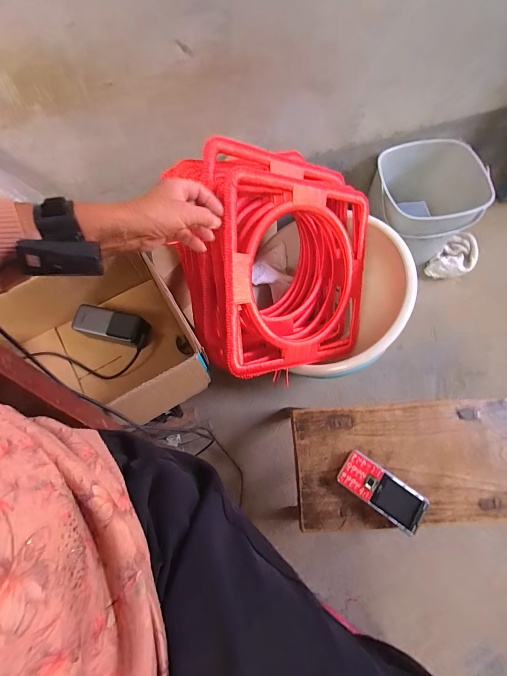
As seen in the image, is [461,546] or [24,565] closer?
[24,565]

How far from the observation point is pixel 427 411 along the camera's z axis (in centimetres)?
49.4

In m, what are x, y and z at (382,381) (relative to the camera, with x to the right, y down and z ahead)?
(0.363, 0.124, 0.861)

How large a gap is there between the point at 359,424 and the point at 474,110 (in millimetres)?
845

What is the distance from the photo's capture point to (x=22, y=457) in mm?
181

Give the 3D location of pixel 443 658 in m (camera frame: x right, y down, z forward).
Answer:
(0.393, 0.664, 0.616)

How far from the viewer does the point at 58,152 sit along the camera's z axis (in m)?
0.551

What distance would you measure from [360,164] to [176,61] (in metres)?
0.513

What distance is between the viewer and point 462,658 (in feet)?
2.026

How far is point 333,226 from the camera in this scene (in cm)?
60.3

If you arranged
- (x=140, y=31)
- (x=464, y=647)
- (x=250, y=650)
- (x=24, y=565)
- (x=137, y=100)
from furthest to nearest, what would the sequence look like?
(x=464, y=647)
(x=137, y=100)
(x=140, y=31)
(x=250, y=650)
(x=24, y=565)

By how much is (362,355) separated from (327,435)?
18.1 centimetres

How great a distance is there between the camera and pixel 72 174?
0.586 metres

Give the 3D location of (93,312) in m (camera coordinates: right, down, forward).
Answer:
(-0.307, -0.048, 0.589)

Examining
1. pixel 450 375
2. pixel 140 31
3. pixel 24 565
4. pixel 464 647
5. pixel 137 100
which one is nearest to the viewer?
pixel 24 565

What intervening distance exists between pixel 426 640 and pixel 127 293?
963mm

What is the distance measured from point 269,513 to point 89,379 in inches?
19.92

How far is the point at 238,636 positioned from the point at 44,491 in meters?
0.215

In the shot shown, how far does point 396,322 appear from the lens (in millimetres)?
571

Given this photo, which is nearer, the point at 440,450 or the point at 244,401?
the point at 440,450

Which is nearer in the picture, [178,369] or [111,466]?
[111,466]

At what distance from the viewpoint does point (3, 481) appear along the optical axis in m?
0.164

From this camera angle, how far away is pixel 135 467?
1.023 feet
